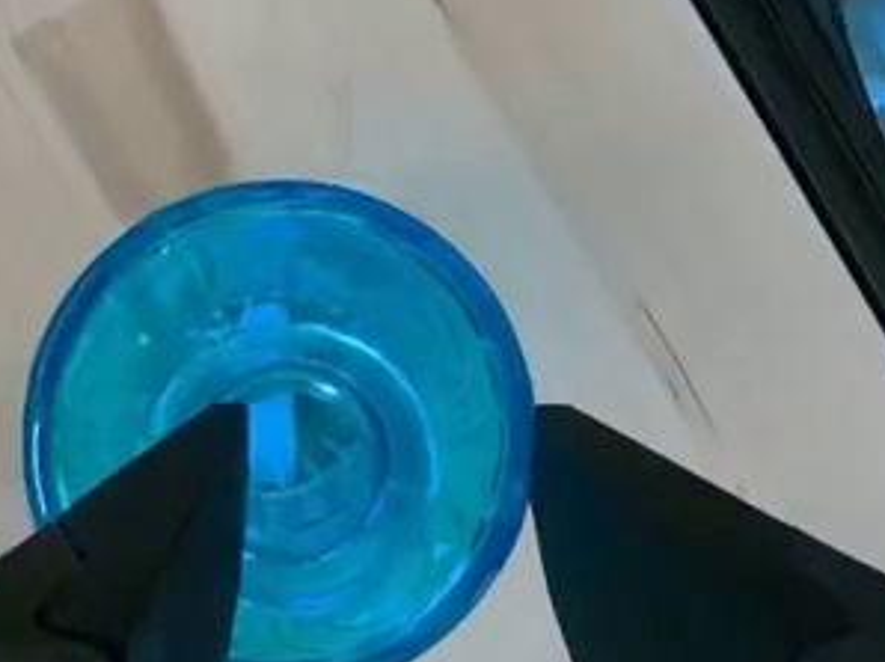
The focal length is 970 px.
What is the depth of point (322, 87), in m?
0.209
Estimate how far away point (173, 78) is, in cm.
20.6
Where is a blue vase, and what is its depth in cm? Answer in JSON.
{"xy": [343, 518], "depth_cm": 12.7}
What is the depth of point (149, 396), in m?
0.127
